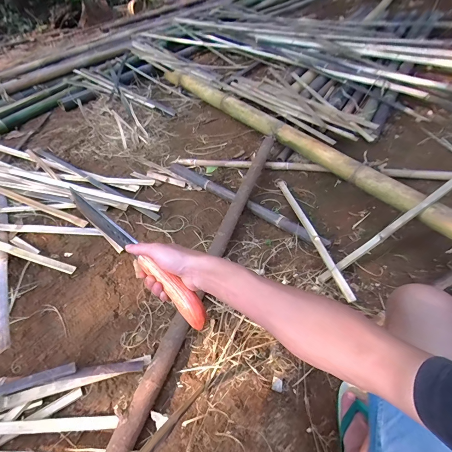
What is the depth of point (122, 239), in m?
0.475
